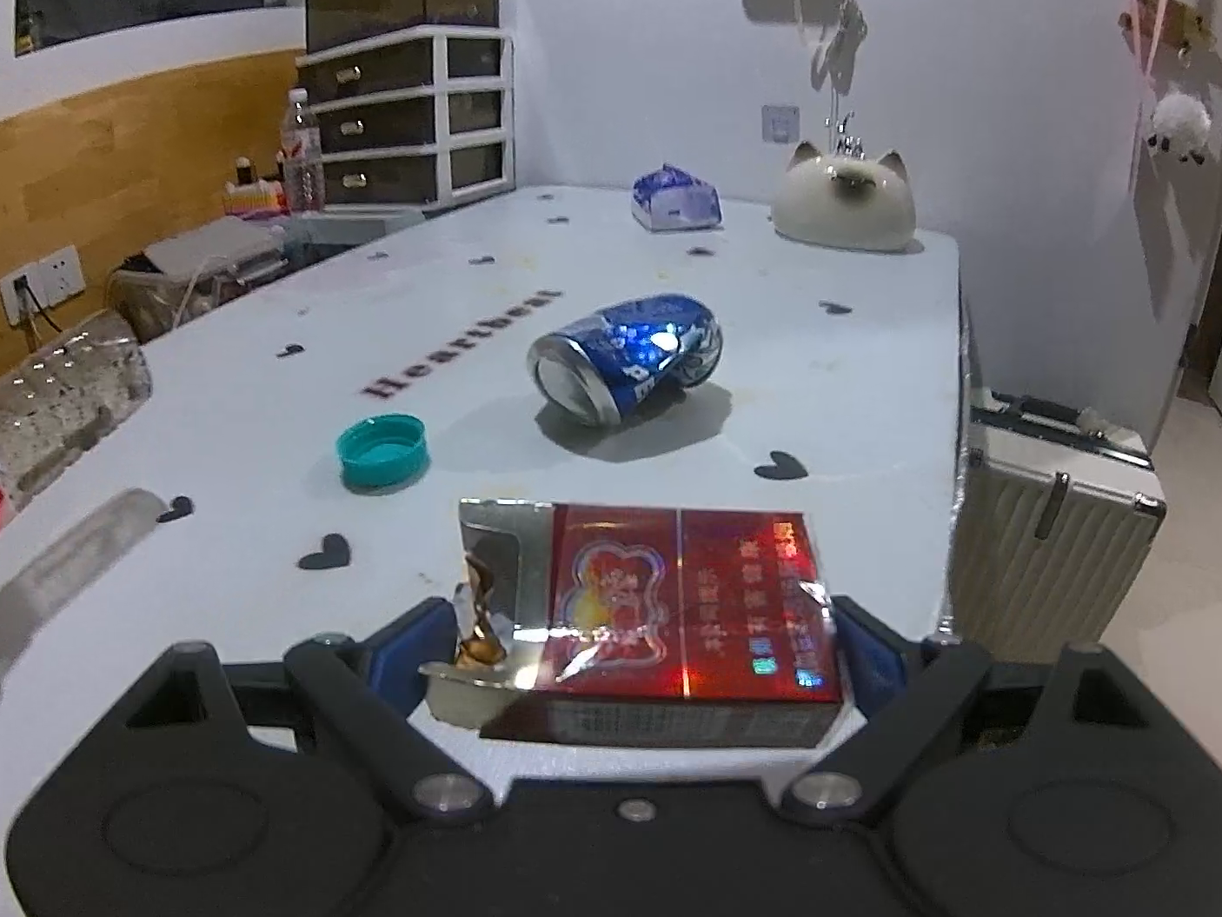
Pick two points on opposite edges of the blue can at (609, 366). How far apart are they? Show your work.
Actual span ≈ 10.3 cm
Opposite edges: (546, 396), (714, 318)
Span in the image = √((714 − 546)² + (396 − 318)²) = 185 px
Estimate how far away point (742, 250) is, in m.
0.685
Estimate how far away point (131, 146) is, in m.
0.806
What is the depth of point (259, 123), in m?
1.051
